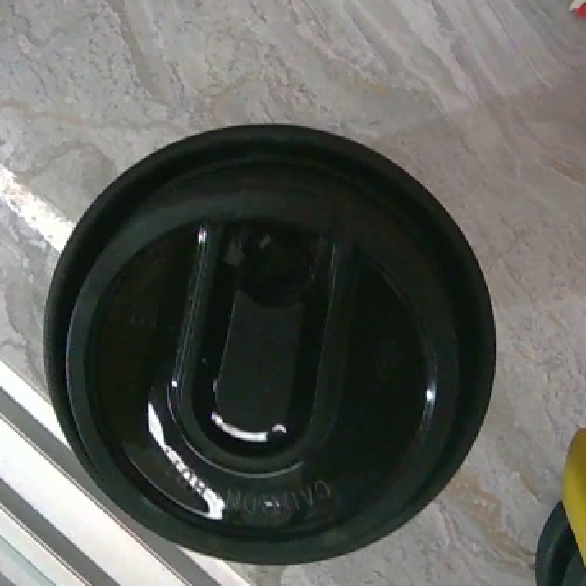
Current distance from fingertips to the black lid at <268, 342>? That's about 23 millimeters.
